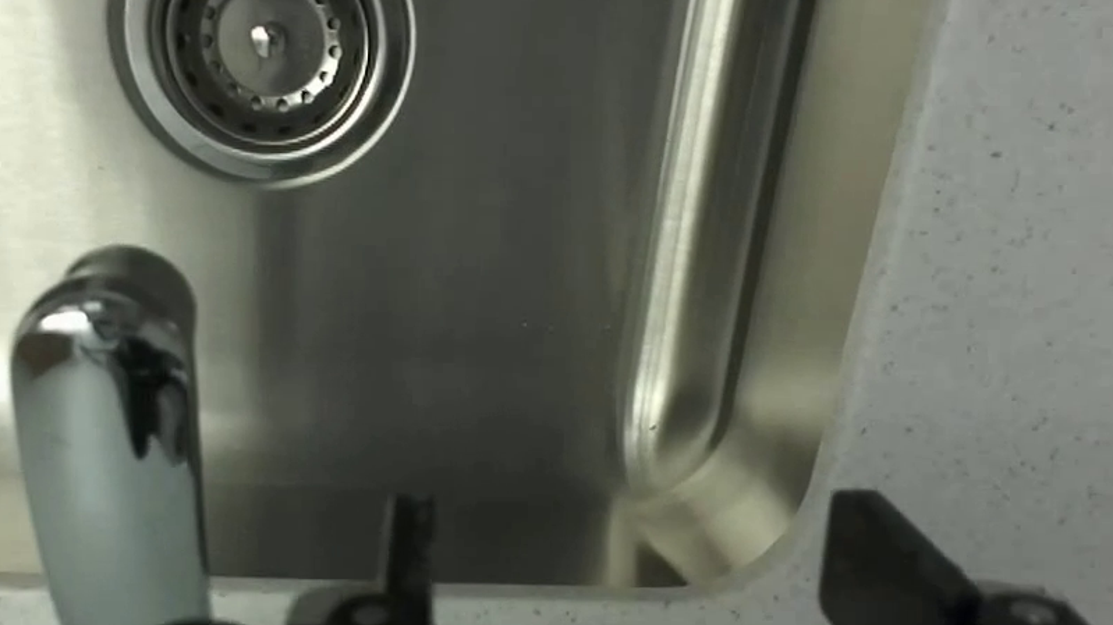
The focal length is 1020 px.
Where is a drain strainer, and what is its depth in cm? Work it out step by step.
Pixel: (268, 17)
Opposite edges: (120, 46), (410, 46)
Apparent size = 410 - 120 = 290 px
Actual size ~ 11.7 cm
Distance from the camera = focal length * actual size / apparent size = 1020 * 11.7 / 290 = 41.2 cm
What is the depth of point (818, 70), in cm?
37.6
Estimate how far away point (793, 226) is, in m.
0.395
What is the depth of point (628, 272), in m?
0.455
